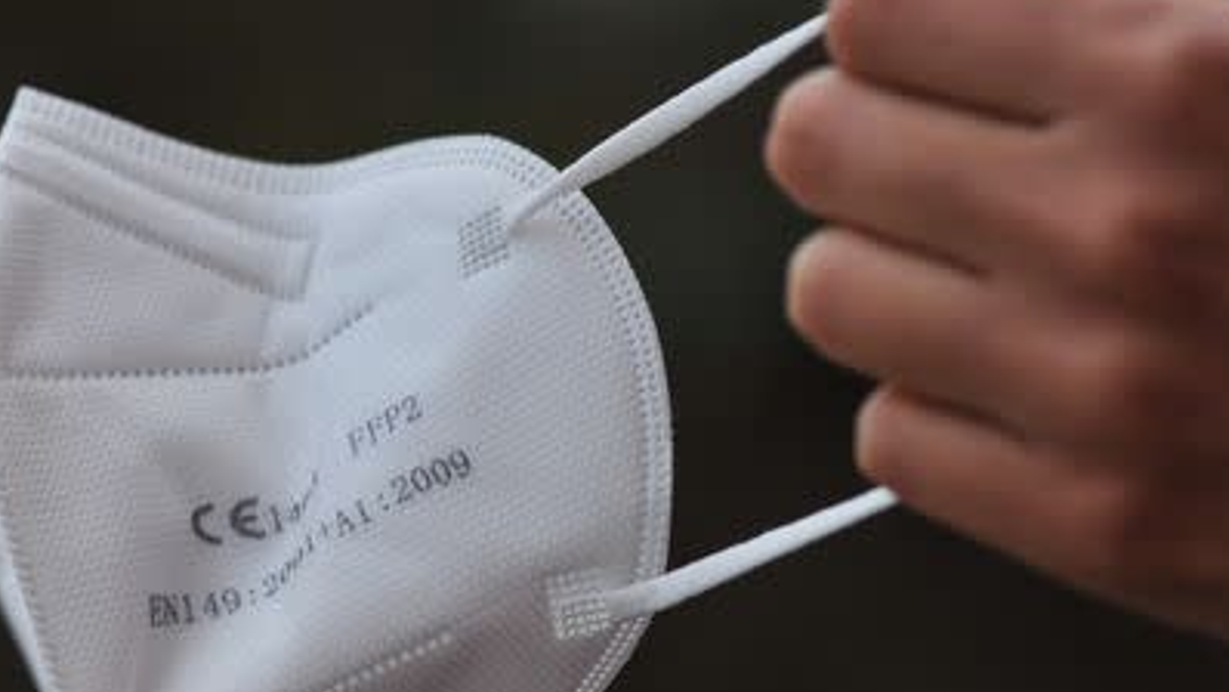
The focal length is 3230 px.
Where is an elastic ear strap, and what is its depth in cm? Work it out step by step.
Pixel: (665, 122)
Endpoints: (504, 223), (826, 20)
Span in pixels = sqrt((826 - 504)^2 + (223 - 20)^2) = 381 px
True span ≈ 6.2 cm
Distance from the camera = focal length * true span / span in pixels = 3230 * 6.2 / 381 = 52.6 cm
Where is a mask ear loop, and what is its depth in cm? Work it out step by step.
Pixel: (609, 165)
Endpoints: (677, 97), (727, 579)
Span in pixels = sqrt((727 - 677)^2 + (579 - 97)^2) = 485 px
True span ≈ 7.8 cm
Distance from the camera = focal length * true span / span in pixels = 3230 * 7.8 / 485 = 51.9 cm
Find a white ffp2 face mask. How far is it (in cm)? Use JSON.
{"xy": [313, 477], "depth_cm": 55.6}
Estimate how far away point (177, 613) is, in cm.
55.6
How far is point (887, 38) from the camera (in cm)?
48.0
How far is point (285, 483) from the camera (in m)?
0.56
